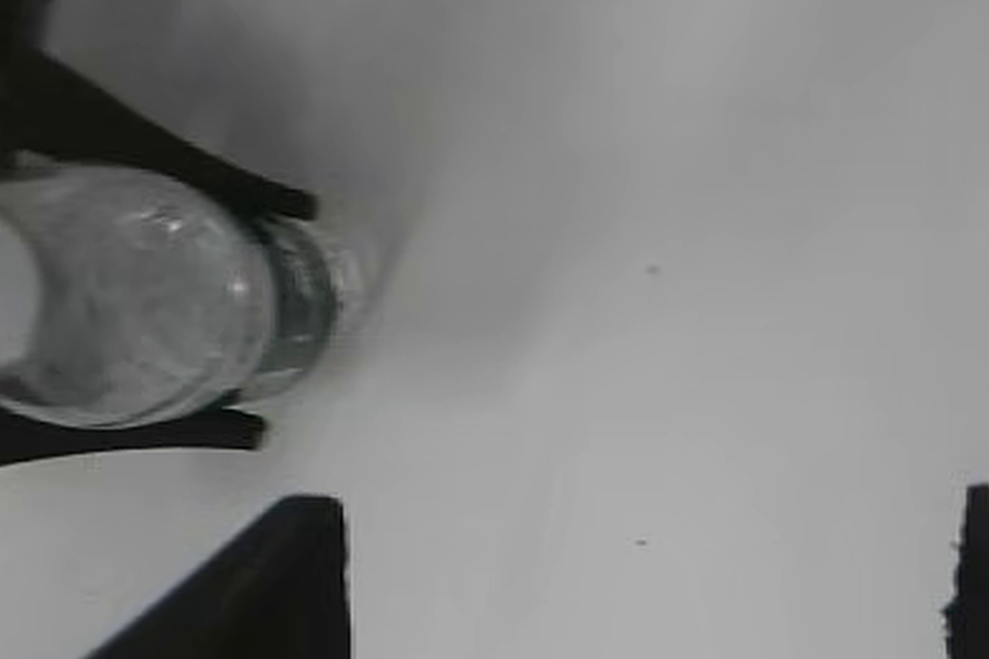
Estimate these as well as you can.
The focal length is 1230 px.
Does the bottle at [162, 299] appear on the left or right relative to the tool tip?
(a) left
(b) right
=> (a) left
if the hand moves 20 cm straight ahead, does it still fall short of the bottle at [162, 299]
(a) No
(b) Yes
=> (a) No
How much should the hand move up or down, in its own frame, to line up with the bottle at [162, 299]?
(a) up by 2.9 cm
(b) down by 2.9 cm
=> (b) down by 2.9 cm
